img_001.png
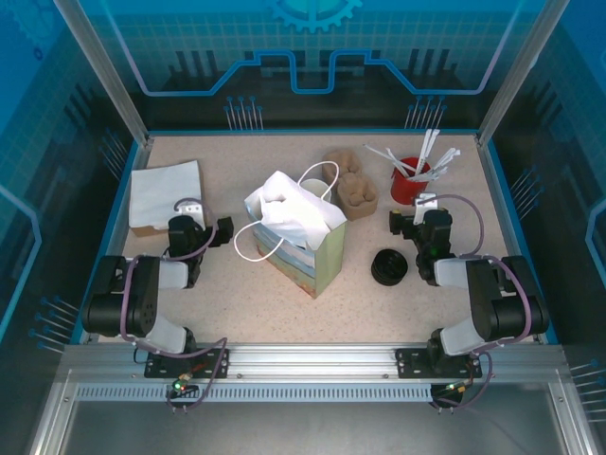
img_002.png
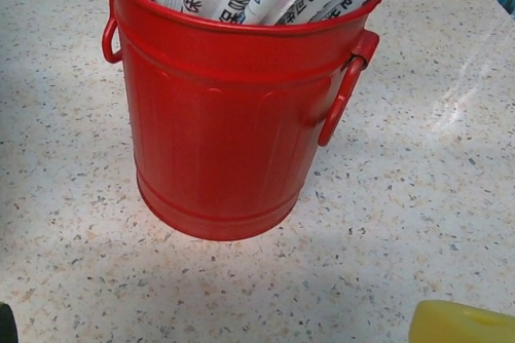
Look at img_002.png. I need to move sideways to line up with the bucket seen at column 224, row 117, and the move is 0.5cm to the right.
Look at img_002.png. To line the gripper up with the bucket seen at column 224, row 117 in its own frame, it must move 2.8cm up.
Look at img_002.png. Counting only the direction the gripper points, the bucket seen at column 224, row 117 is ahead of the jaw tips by 6.3cm.
